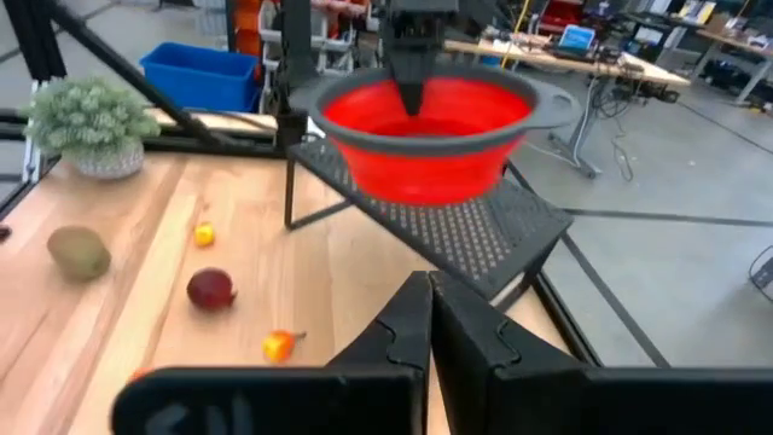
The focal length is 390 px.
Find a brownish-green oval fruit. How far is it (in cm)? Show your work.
Location: (76, 247)
Edge pixels: (64, 228), (94, 277)
Span in the image = √((94 − 64)² + (277 − 228)²) = 57 px
Physical span ≈ 6.7 cm
Distance = focal length × physical span / span in the image = 390 × 6.7 / 57 = 45.8 cm
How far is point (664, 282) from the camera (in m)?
2.11
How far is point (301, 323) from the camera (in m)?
0.47
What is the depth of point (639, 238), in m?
2.41
